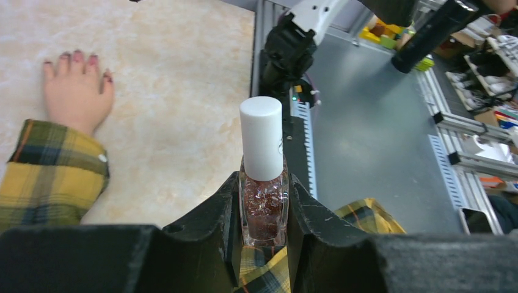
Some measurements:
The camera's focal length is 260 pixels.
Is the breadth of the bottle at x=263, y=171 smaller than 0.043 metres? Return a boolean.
true

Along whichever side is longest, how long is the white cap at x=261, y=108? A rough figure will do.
0.03 metres

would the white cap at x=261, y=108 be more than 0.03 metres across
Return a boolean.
false

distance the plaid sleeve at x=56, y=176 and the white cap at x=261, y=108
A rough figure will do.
0.32 metres

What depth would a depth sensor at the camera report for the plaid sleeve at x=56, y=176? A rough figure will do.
0.30 metres

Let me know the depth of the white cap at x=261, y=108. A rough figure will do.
0.09 metres

